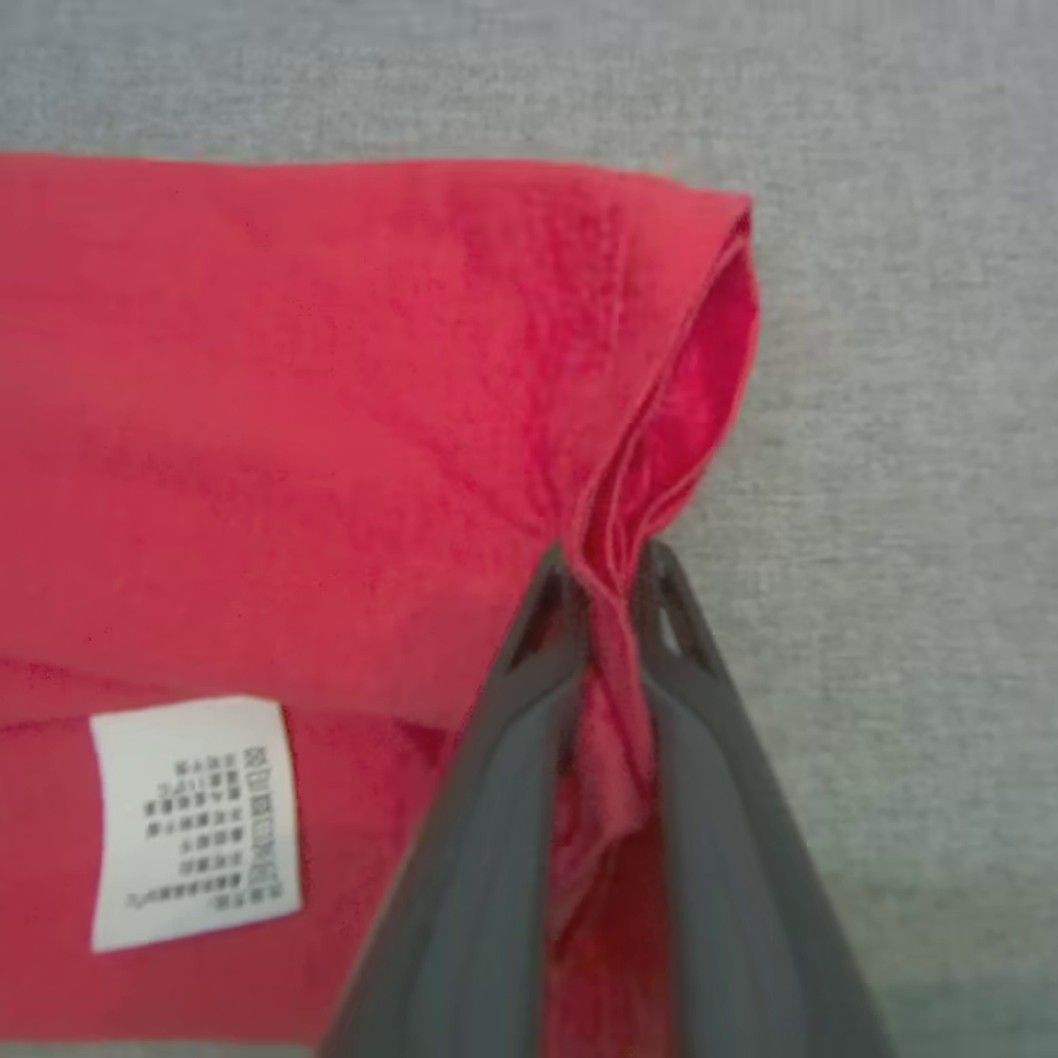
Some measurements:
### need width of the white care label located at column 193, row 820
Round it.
About 3 cm.

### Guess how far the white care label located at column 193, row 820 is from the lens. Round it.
Its depth is about 10 cm.

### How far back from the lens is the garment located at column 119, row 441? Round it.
Roughly 11 cm from the viewpoint.

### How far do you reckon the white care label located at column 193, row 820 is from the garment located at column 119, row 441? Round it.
Around 6 cm.

